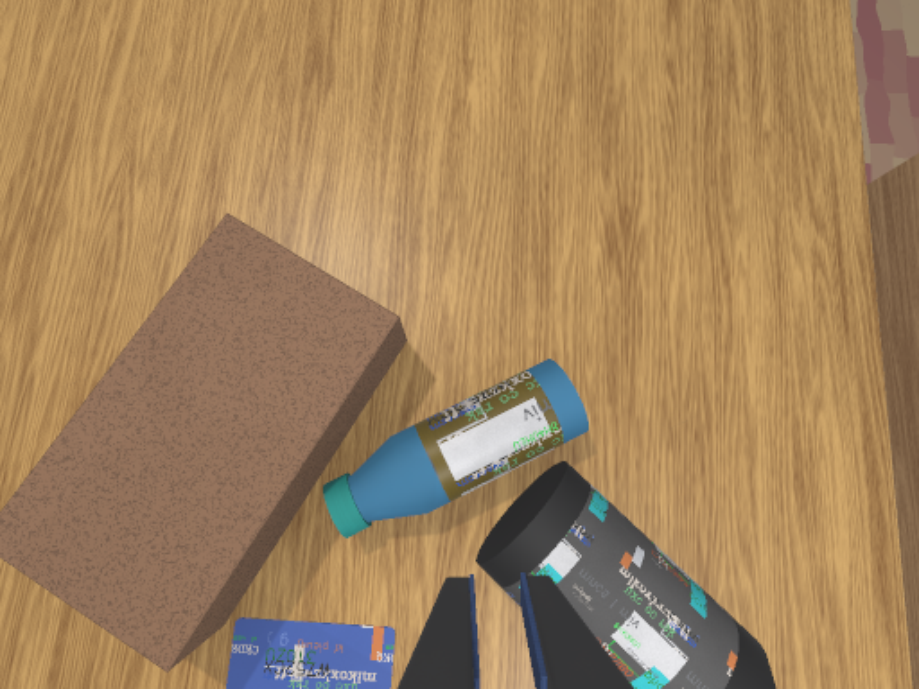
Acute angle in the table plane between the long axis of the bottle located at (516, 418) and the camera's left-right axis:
26 deg
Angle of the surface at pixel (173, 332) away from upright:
90 deg
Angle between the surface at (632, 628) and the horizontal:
7 deg
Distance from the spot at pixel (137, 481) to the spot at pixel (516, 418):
17.7 cm
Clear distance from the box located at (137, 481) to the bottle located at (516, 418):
0.8 cm
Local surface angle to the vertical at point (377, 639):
90 deg
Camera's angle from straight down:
11 deg
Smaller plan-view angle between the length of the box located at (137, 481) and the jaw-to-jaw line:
57 deg
